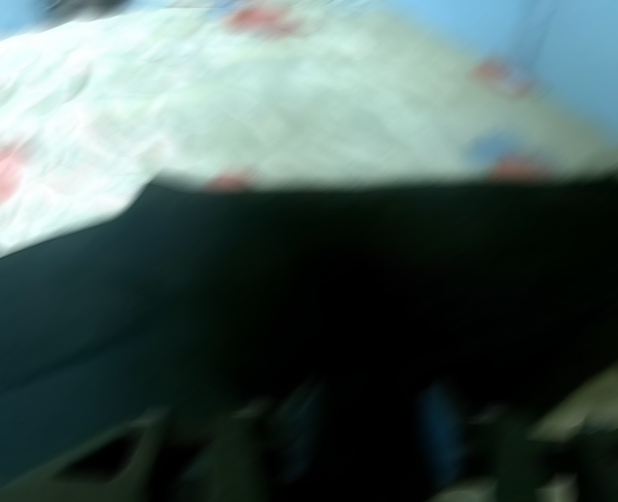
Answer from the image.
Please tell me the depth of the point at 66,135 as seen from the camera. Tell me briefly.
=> Somewhere near 0.344 m.
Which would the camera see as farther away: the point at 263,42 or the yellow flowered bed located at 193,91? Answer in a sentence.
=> I think the point at 263,42.
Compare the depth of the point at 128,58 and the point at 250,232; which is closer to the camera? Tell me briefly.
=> The point at 250,232, it seems.
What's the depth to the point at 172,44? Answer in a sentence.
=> The depth is 0.497 m.
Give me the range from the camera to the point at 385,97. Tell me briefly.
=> Depth: 0.448 m.
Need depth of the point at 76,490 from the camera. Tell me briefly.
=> 0.065 m from the camera.
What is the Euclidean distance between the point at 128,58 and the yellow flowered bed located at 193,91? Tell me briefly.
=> approx 0.122 m
